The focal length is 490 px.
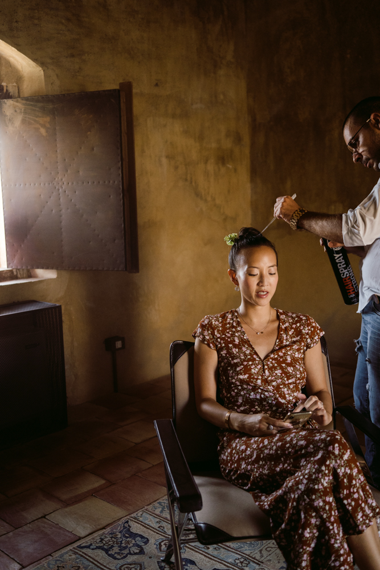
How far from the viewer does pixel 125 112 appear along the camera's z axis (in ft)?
11.1

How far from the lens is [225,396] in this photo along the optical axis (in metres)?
2.10

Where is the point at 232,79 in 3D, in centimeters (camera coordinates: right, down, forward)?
(44, -213, 510)

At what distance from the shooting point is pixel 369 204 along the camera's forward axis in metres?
2.16

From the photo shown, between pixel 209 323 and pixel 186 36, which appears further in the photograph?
pixel 186 36

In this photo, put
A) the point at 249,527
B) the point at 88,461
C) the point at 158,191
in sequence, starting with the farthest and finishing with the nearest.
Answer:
1. the point at 158,191
2. the point at 88,461
3. the point at 249,527

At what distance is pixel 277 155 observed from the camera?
16.8ft

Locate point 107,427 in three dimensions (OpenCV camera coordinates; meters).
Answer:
(-0.60, 1.04, 3.60)

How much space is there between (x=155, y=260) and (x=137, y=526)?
8.49ft

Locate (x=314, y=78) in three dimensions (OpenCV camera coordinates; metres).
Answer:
(1.21, -2.00, 4.77)

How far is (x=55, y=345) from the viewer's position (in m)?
3.50

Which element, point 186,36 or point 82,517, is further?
point 186,36

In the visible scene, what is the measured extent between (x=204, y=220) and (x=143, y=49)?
166 centimetres

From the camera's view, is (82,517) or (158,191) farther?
(158,191)

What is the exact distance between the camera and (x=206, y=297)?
5.09 metres

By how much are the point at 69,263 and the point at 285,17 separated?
332cm

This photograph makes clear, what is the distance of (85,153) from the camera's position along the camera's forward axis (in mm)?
3547

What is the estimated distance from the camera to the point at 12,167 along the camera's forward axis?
12.2 feet

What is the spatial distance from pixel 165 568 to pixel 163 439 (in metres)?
0.71

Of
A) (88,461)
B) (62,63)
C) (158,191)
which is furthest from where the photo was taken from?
(158,191)

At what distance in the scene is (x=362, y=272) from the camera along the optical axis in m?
2.33

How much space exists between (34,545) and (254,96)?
4564mm

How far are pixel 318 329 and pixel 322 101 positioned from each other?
3298 mm
